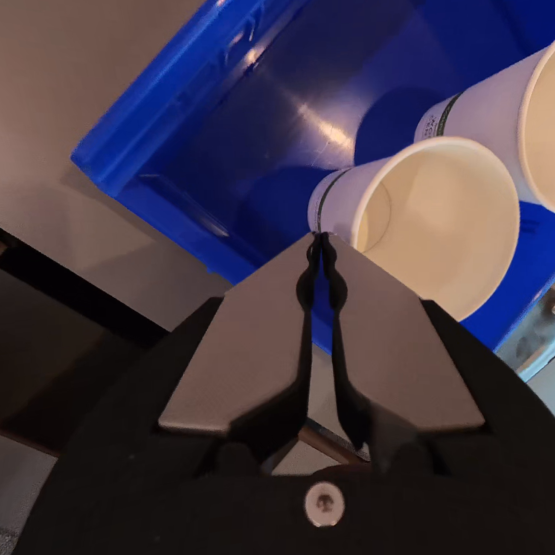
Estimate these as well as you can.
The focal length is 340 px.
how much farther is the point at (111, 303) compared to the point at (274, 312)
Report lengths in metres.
It's 0.154 metres farther away.
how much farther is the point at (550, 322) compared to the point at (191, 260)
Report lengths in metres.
It's 0.055 metres farther away.
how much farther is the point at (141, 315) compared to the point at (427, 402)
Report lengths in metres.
It's 0.186 metres farther away.
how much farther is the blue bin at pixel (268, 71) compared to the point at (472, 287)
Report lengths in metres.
It's 0.054 metres farther away.
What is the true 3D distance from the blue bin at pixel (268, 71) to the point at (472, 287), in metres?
Just about 0.180 metres.
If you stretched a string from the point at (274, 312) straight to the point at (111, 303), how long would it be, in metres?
roughly 0.187 metres
